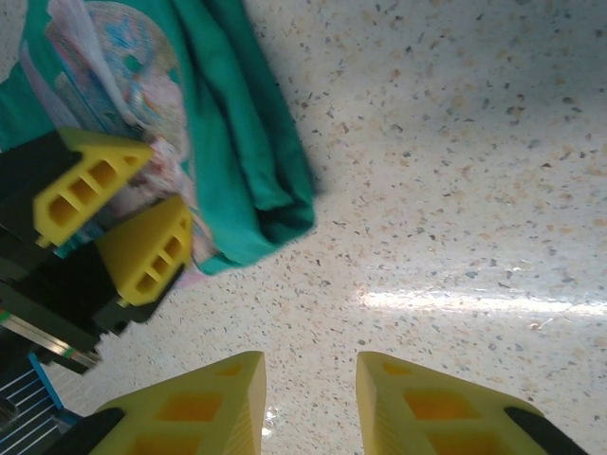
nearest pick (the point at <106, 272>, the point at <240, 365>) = point at <240, 365>
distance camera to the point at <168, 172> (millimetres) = 183
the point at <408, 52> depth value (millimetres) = 129
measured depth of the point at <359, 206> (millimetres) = 163
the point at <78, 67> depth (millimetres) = 172
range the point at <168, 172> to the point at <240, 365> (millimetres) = 130
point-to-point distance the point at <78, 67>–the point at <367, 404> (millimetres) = 190
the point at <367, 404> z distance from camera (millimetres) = 78
